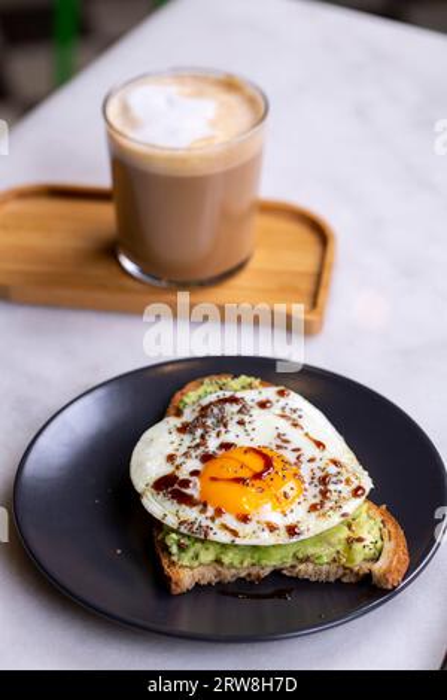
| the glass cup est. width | 3.2 inches |
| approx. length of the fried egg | 4.2 inches |
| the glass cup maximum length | 4.7 inches |
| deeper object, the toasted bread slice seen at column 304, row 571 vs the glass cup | the glass cup |
